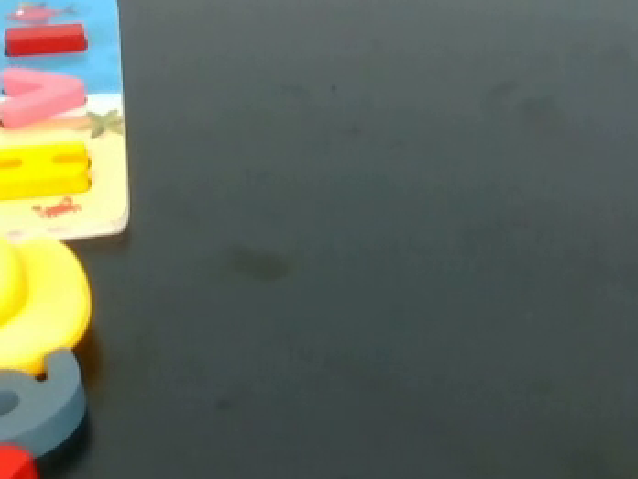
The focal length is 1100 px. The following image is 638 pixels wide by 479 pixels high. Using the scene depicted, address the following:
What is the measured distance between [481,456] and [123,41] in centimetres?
25.6

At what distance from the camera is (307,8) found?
1.607ft

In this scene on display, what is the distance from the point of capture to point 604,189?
383 millimetres

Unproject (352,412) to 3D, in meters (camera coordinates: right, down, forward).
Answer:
(0.009, 0.047, 0.301)

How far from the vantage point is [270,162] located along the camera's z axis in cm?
39.6

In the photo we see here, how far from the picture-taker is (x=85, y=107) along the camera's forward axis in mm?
419

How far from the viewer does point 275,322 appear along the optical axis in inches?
12.97

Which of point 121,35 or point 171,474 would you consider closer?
point 171,474

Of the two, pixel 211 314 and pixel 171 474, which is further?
pixel 211 314

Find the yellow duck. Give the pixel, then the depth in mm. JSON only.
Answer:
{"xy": [4, 303], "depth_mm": 297}

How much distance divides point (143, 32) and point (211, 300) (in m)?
0.175

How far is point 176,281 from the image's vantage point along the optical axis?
343 mm

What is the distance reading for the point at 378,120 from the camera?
16.50 inches

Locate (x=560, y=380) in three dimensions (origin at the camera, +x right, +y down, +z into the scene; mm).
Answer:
(68, 40, 312)

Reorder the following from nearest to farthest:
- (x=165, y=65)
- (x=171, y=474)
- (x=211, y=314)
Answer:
1. (x=171, y=474)
2. (x=211, y=314)
3. (x=165, y=65)

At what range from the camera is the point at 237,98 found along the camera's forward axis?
1.410 feet

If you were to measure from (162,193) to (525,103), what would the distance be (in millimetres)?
145

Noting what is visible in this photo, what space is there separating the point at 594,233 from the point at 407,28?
0.152m
